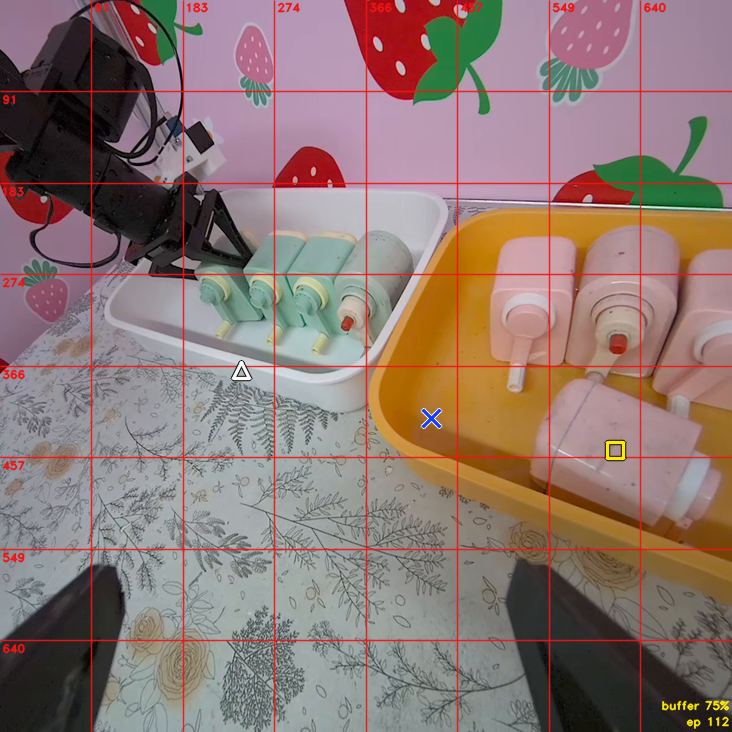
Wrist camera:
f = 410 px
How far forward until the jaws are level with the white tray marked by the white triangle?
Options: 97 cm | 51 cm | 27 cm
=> 27 cm
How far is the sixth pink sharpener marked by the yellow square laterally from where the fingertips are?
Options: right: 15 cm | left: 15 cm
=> right: 15 cm
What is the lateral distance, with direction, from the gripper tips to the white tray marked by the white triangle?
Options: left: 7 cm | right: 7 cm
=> left: 7 cm
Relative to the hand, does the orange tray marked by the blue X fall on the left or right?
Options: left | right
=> right
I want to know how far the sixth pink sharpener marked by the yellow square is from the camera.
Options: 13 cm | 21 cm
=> 21 cm
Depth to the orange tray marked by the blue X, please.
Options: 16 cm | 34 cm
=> 34 cm
